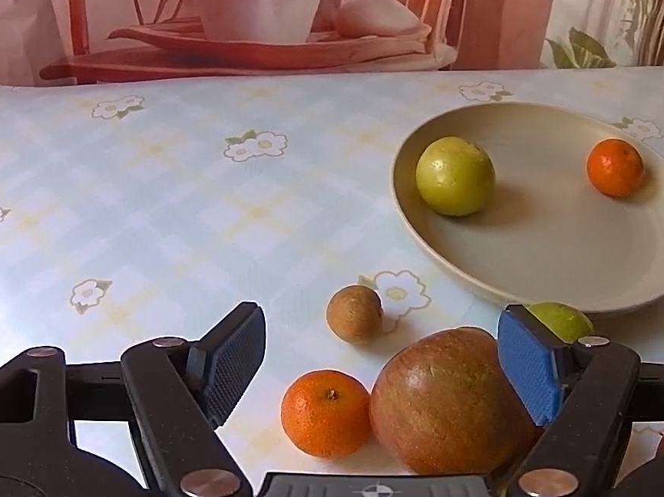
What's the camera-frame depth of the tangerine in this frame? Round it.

21 centimeters

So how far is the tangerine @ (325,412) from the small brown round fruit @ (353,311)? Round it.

6 centimeters

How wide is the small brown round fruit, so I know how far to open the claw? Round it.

3 centimeters

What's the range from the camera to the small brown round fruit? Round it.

26 centimeters

